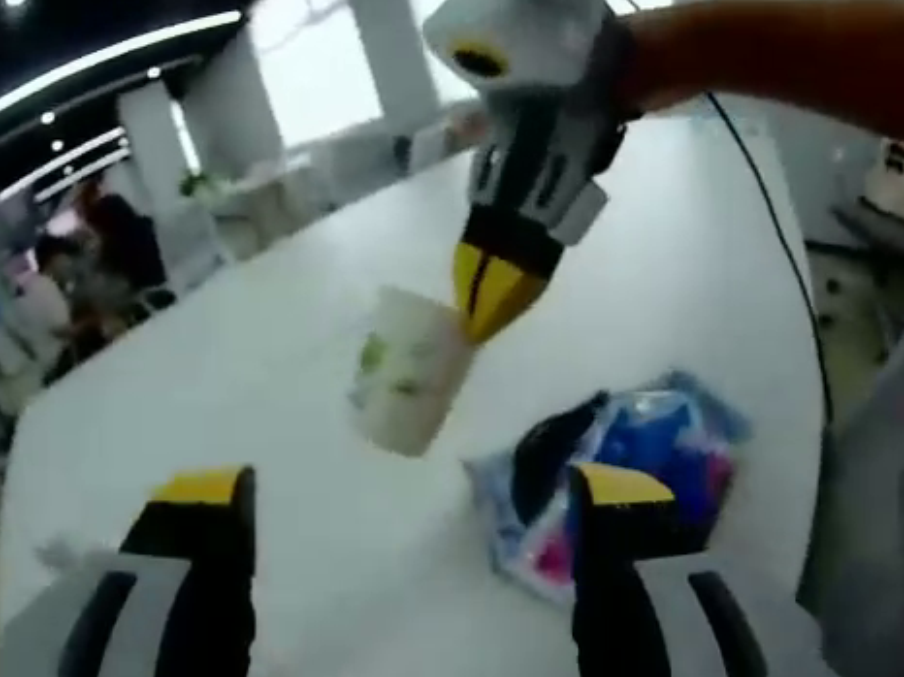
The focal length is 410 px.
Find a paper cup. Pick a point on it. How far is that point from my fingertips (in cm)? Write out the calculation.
Where the fingertips would meet: at (400, 455), depth ≈ 12.4 cm
Paper cup: at (416, 355), depth ≈ 20.2 cm
Forward = object depth - fingertip depth = 20.2 - 12.4 = 7.8 cm
Right of the fingertips ≈ 0.6 cm
Down from the fingertips ≈ -2.1 cm
Distance = sqrt(forward^2 + right^2 + down^2) = sqrt(7.8^2 + 0.6^2 + (-2.1)^2) = 8.1 cm
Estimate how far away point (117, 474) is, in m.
0.40
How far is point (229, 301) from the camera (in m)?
0.82
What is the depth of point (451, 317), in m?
0.20
